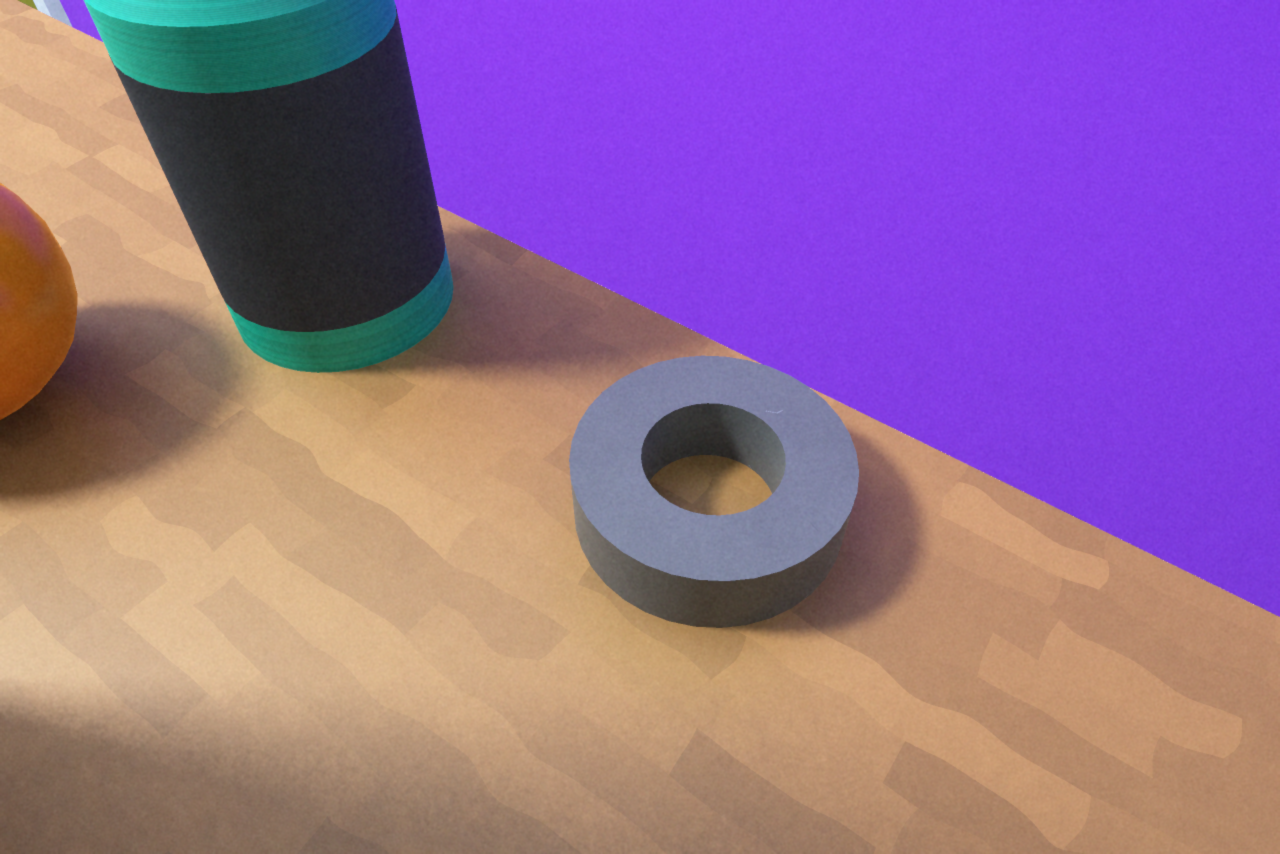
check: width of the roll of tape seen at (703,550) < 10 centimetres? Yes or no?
yes
